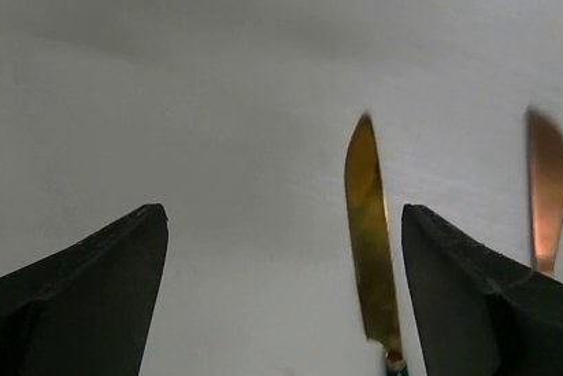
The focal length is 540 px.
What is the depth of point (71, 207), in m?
0.22
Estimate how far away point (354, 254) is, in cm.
22.0
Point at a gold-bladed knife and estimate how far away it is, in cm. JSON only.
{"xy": [366, 201], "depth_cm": 20.9}
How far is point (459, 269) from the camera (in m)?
0.09
